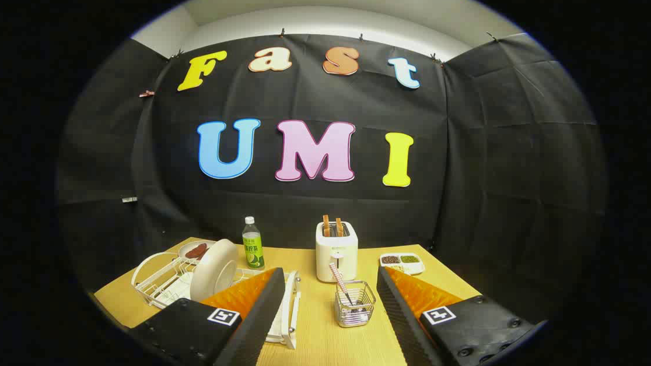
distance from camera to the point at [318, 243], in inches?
19.9 in

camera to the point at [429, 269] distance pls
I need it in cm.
53.6 cm

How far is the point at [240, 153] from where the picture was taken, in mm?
794 mm

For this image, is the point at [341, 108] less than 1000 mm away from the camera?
Yes

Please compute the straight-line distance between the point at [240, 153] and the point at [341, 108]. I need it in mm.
519 mm

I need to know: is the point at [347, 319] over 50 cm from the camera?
No

